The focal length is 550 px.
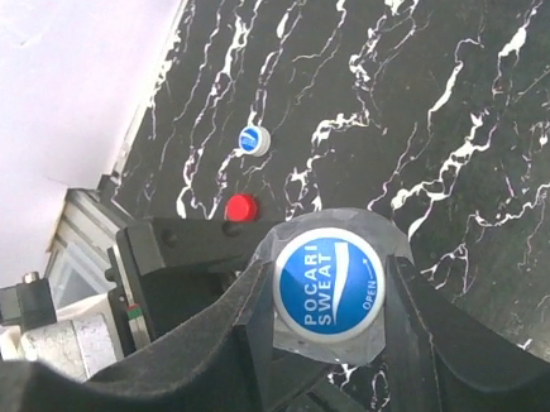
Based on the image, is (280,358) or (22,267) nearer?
(280,358)

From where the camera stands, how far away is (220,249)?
0.243 m

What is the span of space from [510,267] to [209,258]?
0.285m

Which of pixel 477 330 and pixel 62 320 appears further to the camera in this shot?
pixel 62 320

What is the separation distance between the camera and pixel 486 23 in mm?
441

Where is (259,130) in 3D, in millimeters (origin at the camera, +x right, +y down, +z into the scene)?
(-14, -78, 571)

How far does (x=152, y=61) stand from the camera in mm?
690

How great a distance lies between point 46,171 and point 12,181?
4.2 centimetres

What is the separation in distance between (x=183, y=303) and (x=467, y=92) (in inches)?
12.74

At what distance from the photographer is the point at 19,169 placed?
70.2 centimetres

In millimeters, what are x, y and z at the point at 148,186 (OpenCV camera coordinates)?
(-150, -24, 683)

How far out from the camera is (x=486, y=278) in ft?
1.420

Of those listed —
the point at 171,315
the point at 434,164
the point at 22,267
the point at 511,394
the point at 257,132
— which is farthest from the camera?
the point at 22,267

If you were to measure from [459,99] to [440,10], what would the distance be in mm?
83

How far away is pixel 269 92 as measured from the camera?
577 mm

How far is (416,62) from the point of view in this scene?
0.478 metres

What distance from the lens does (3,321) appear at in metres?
0.176

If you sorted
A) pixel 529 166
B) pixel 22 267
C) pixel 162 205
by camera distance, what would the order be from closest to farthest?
pixel 529 166
pixel 162 205
pixel 22 267

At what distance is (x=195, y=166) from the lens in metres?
0.636

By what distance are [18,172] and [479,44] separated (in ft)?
1.821

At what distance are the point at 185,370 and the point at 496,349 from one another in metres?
0.046

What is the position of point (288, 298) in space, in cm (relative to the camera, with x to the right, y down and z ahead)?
(0.4, 2.4, 14.4)

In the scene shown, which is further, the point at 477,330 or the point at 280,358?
the point at 280,358
